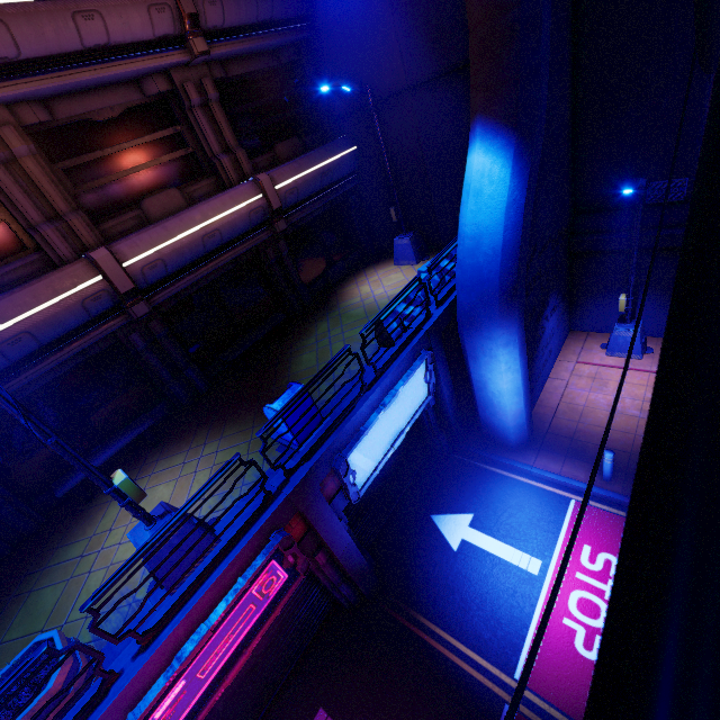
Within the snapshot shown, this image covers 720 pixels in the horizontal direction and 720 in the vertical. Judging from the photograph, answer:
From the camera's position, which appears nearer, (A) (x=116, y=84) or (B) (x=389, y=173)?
(A) (x=116, y=84)

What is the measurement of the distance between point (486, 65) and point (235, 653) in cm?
1238

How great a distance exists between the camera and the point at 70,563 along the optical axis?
7.37m

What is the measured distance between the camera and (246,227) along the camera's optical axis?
35.8ft

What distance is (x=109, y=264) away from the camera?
8.23m

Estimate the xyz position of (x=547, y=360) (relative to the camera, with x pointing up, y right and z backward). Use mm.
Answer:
(-19, 6480, -12453)

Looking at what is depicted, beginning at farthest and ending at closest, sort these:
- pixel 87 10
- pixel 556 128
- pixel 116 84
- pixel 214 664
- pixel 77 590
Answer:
1. pixel 556 128
2. pixel 116 84
3. pixel 87 10
4. pixel 77 590
5. pixel 214 664

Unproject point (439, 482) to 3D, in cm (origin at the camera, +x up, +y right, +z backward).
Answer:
(-380, 247, -1120)

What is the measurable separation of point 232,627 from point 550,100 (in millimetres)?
13183

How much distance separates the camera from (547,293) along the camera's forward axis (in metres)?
11.3

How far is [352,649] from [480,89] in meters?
13.2

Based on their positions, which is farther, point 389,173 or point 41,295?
point 389,173

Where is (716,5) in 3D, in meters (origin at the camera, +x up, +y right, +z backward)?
(1.66, 1.67, -1.69)

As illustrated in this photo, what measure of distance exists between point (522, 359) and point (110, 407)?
11.1 m

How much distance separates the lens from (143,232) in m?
8.91

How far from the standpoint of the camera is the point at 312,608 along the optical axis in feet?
28.9

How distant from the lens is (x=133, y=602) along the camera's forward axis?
20.2 feet

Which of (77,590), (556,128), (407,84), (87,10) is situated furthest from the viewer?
(407,84)

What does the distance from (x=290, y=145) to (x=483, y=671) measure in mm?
15530

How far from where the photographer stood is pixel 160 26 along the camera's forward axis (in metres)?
8.52

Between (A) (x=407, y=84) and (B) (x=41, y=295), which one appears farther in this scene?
(A) (x=407, y=84)

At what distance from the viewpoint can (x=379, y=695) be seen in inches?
301

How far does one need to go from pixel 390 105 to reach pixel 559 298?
866 cm
